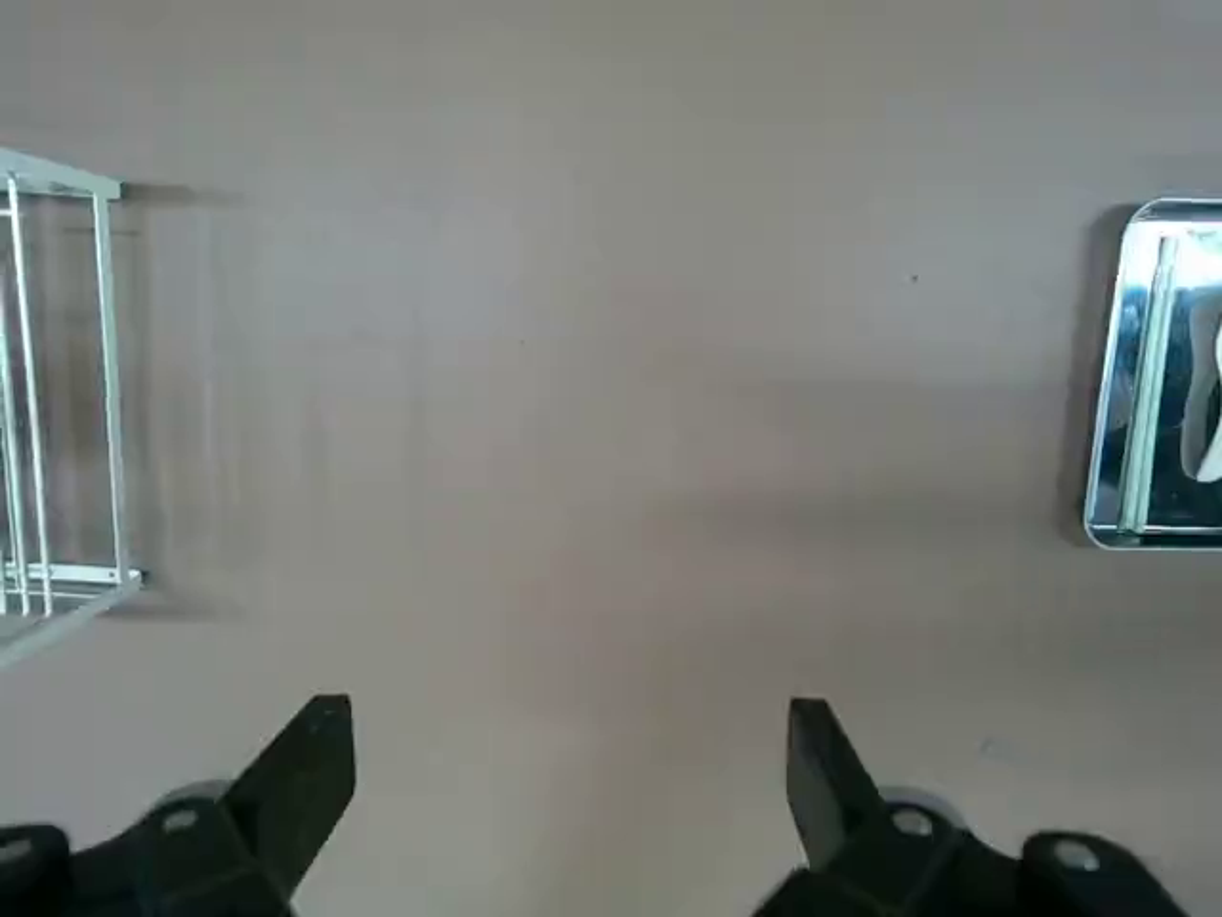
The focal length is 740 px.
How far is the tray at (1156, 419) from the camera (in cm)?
56.5
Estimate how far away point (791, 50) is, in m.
0.528
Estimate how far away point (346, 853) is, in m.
0.638
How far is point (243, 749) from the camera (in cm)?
62.1
